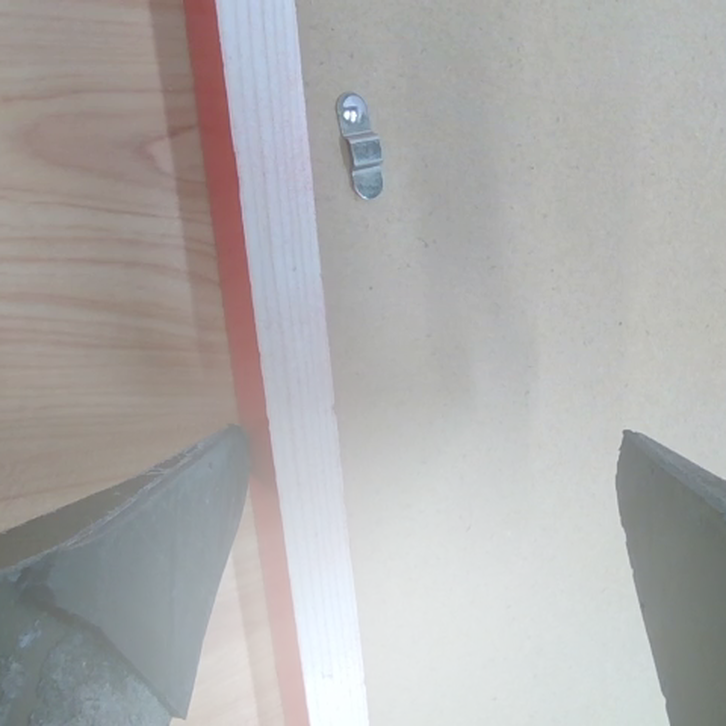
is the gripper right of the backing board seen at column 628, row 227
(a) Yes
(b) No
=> b
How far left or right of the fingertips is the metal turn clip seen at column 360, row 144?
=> Left 1.5 cm
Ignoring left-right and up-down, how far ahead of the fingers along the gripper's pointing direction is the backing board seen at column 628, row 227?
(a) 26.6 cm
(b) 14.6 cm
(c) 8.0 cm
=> c
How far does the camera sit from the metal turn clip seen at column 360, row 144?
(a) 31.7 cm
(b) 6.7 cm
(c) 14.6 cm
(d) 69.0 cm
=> c
